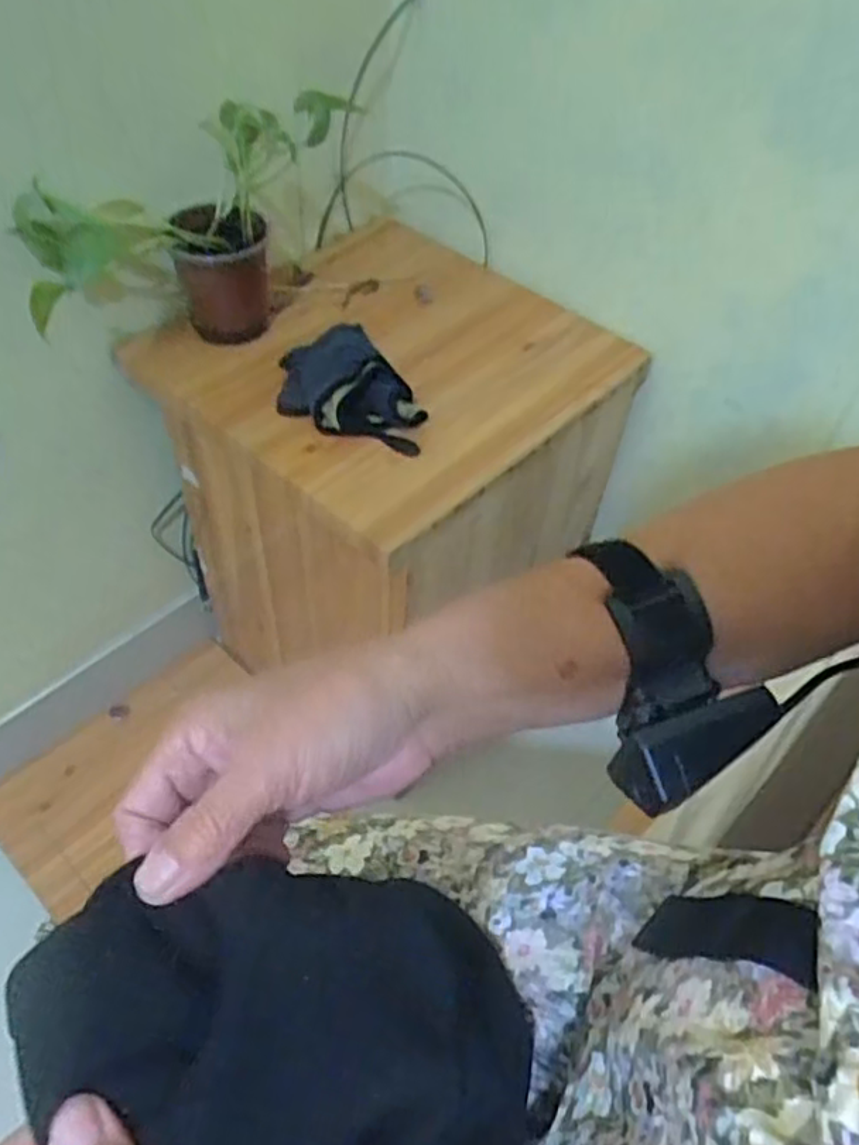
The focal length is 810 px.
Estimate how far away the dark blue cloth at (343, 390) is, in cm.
78.5
